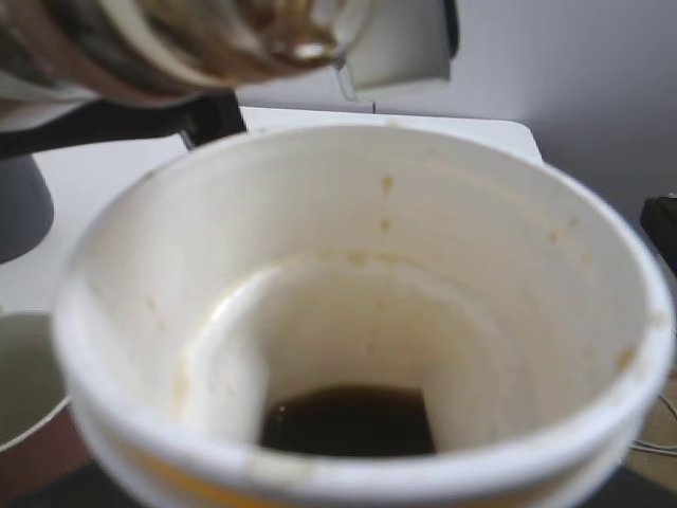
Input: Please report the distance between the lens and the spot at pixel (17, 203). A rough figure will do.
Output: 39 cm or so.
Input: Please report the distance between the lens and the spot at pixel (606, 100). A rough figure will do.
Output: 63 cm or so.
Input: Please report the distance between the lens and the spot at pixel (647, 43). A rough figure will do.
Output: 59 cm or so.
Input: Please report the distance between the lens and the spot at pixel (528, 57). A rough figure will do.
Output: 61 cm or so.
